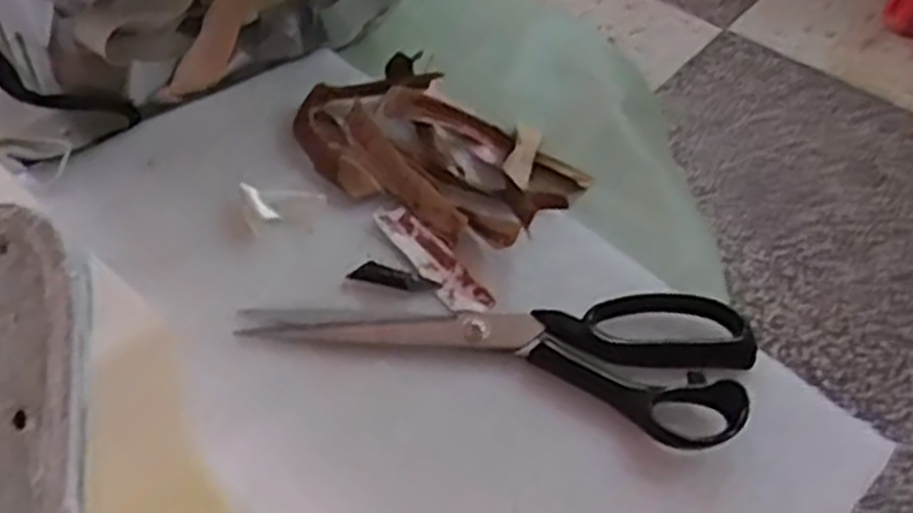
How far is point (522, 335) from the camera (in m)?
0.396
